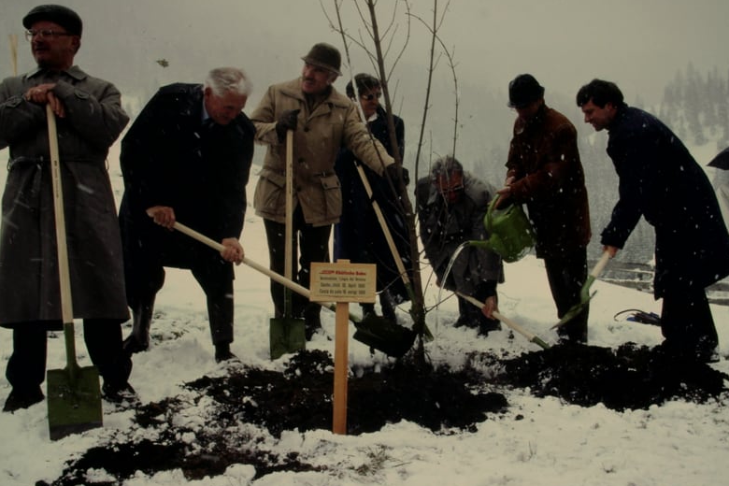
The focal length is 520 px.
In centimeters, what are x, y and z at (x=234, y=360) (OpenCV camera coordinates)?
(-94, 85, 376)

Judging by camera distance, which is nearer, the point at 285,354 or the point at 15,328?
the point at 15,328

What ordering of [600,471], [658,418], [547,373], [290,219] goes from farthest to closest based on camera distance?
[290,219] > [547,373] > [658,418] > [600,471]

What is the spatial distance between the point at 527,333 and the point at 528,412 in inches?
39.6

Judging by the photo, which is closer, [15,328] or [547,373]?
[15,328]

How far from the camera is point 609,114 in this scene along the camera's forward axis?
3.83m

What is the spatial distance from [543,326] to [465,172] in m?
1.75

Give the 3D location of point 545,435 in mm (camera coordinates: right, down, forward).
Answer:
(927, 984, 2630)

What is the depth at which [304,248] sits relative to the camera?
4.46 meters

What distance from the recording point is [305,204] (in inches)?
170

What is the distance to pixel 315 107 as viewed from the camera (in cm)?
439

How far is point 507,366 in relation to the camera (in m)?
3.65

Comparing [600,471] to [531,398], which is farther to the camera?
[531,398]

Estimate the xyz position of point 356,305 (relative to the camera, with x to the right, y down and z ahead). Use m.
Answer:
(-0.09, 0.74, 6.17)

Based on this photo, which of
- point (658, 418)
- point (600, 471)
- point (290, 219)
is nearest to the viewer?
point (600, 471)

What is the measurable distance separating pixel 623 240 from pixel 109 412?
3.67m

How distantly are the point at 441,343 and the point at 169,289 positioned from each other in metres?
3.97

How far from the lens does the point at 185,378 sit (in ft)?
11.3

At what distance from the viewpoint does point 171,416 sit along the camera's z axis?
2.86m

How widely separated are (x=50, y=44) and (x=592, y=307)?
6.47 metres

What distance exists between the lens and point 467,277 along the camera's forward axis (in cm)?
501

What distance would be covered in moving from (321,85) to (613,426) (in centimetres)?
324

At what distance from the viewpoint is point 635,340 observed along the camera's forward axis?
4.53 metres
